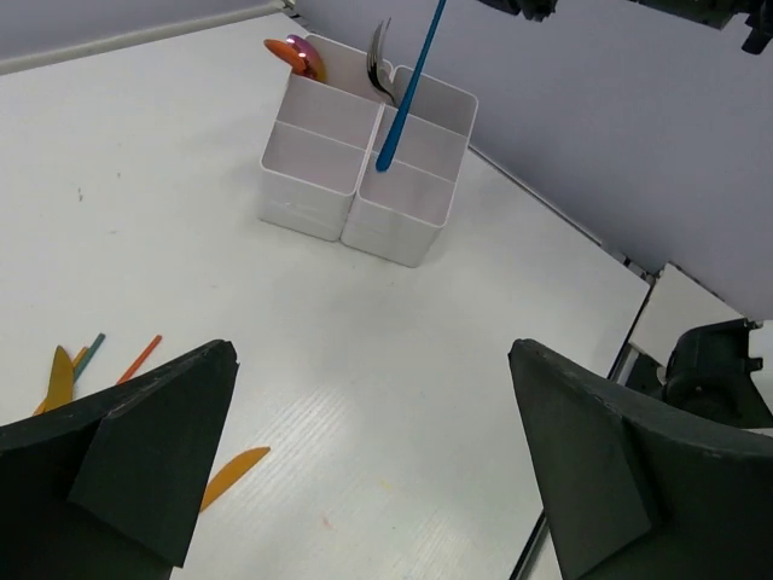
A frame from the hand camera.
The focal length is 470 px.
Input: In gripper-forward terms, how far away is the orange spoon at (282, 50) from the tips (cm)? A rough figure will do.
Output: Around 38 cm to go.
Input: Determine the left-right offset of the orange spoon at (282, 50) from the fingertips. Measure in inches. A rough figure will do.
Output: From here, 4 in left.
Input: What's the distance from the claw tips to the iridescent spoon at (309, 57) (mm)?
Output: About 414 mm.
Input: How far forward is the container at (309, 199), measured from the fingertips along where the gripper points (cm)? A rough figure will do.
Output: Roughly 28 cm.
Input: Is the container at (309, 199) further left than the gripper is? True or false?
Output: True
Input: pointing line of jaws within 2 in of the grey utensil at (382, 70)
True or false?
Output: False
